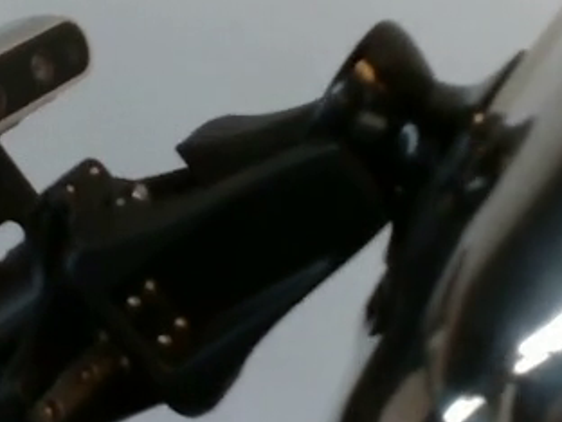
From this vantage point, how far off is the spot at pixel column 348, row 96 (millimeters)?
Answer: 235 mm
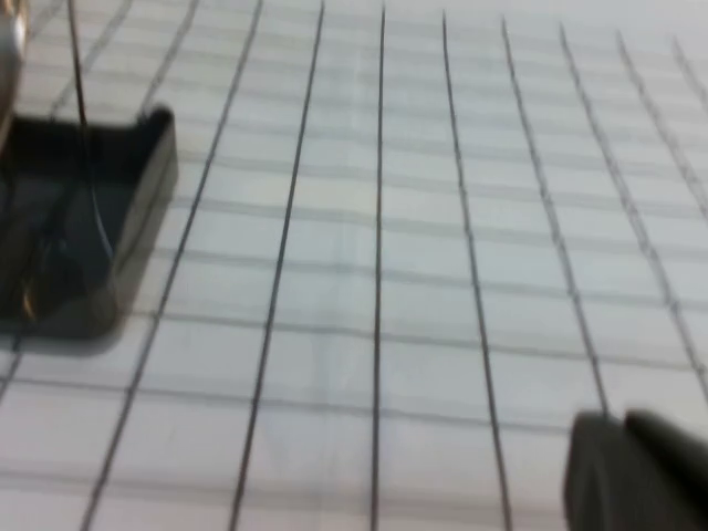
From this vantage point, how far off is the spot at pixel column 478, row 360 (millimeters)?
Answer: 299 mm
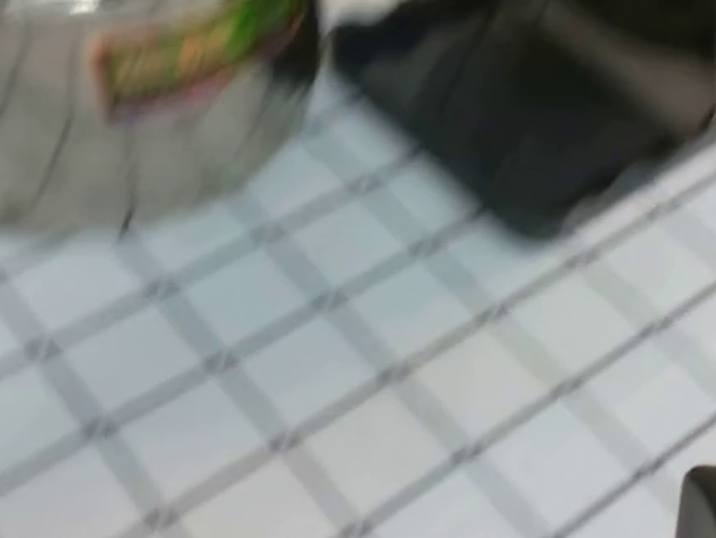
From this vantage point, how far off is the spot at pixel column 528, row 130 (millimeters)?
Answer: 444 mm
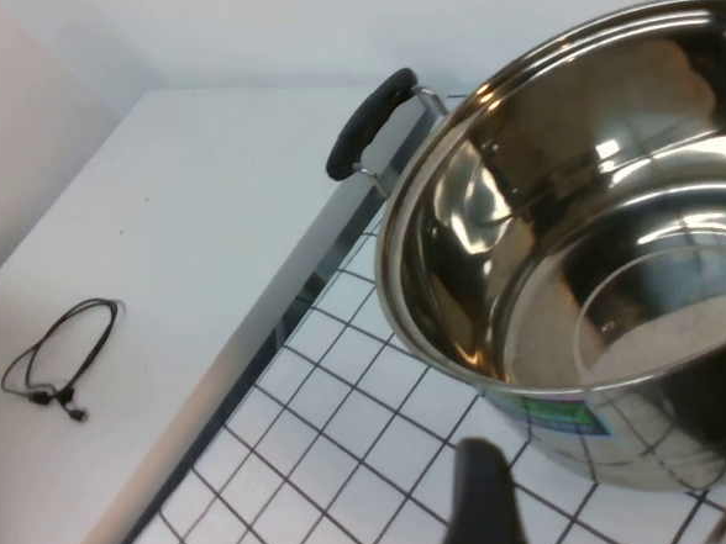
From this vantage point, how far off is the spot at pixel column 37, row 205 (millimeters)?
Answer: 1416 mm
